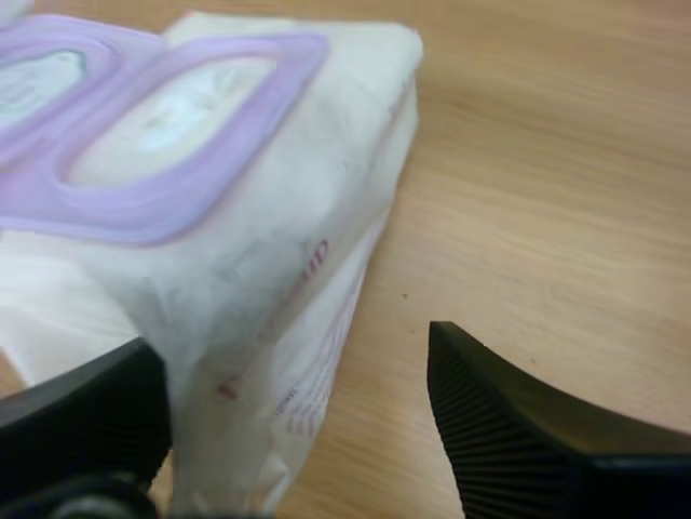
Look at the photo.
| sensor-to-pixel <374, 453> distance | 160 mm |
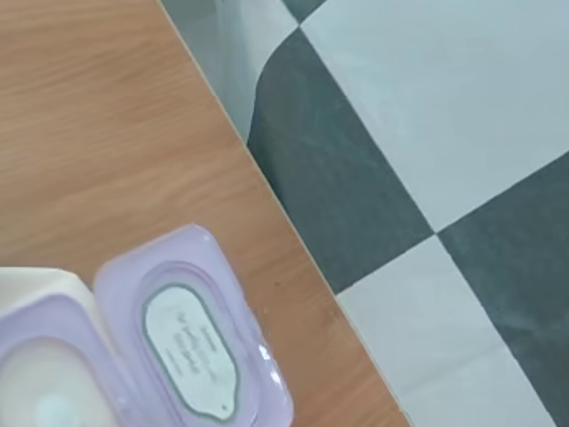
| sensor-to-pixel <131, 411> distance | 262 mm |
